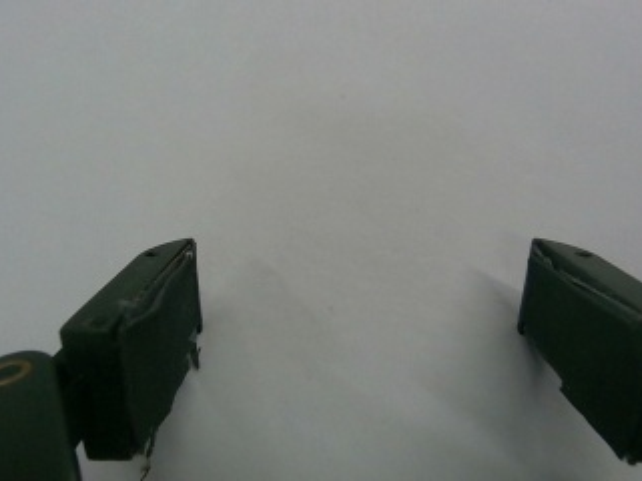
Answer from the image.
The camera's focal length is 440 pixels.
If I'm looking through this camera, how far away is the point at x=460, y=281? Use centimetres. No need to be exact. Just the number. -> 11
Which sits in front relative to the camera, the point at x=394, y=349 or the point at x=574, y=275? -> point at x=574, y=275
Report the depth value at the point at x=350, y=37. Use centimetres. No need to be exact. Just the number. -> 16
